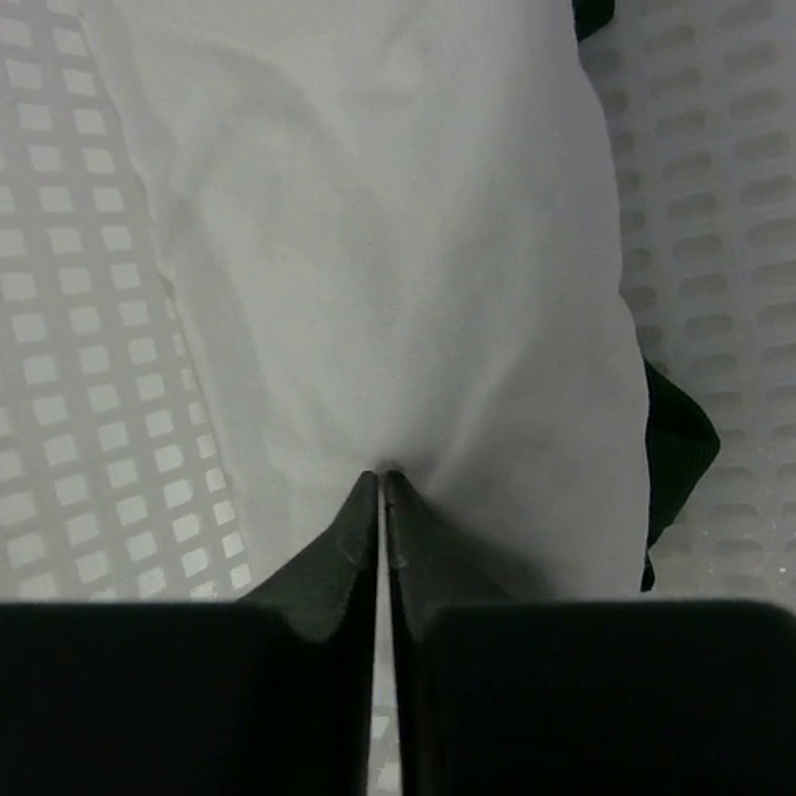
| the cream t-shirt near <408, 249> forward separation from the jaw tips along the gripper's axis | 3.0 cm |
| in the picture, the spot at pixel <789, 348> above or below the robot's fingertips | Above |
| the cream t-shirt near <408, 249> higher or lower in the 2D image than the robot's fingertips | Higher |
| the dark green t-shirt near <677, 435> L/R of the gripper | Right |
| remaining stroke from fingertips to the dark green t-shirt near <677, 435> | 1.4 cm |
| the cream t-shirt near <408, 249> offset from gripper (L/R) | Right 0.6 cm |
